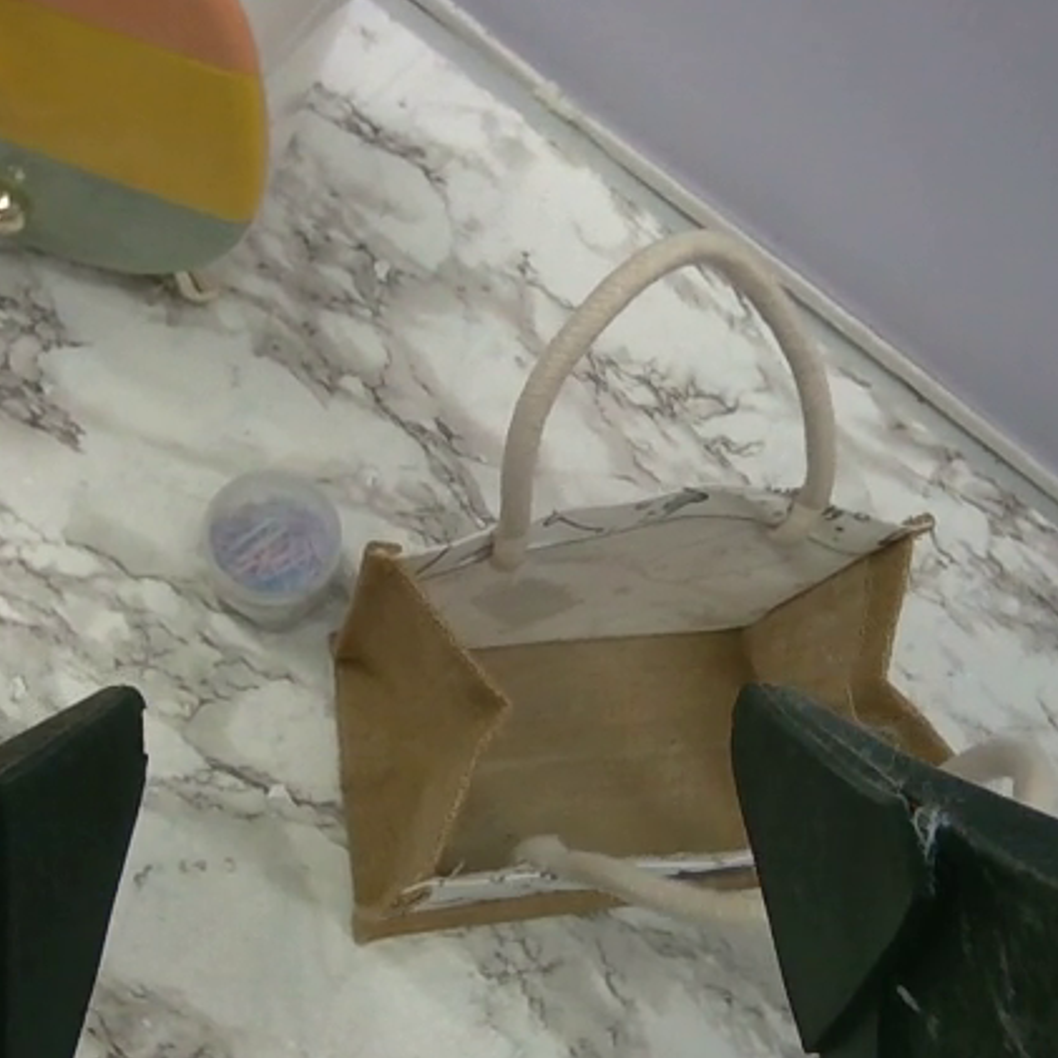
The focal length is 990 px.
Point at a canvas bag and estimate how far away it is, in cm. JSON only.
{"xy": [539, 677], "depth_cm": 48.3}
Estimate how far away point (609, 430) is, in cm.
53.6
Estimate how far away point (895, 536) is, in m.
0.373
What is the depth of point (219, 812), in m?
0.435
